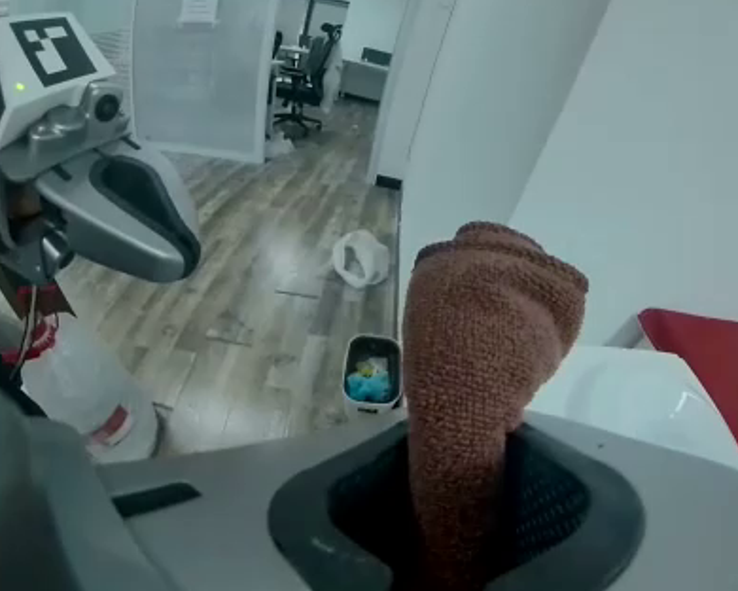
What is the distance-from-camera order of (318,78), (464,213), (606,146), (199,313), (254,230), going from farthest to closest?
(318,78), (254,230), (199,313), (464,213), (606,146)

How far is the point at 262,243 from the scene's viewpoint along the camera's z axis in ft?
4.98

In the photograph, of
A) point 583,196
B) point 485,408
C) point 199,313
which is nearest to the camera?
point 485,408

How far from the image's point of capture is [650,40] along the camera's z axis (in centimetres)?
12.7

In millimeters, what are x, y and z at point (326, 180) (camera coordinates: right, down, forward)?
(-349, -848, 2115)

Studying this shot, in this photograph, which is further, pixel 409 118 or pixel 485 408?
pixel 409 118

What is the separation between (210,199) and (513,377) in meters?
2.04

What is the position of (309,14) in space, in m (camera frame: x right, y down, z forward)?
(-1.370, -4.564, 3.665)

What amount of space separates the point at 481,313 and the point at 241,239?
1.63 meters

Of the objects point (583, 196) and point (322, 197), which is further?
point (322, 197)

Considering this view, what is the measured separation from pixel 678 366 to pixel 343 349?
1050 mm

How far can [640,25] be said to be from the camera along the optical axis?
0.397ft

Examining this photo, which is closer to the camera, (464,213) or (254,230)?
(464,213)

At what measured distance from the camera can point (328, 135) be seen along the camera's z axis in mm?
2912

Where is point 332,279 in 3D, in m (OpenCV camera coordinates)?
(-0.177, -0.075, 1.403)

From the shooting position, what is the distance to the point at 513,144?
312mm

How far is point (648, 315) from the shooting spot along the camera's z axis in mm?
391

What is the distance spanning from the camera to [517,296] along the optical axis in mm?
74

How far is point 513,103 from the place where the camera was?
32.2 cm

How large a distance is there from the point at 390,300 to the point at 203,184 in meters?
1.53

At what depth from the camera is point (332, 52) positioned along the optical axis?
2.41m

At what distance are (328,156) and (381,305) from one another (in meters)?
1.80

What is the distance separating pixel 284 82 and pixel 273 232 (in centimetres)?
200.1
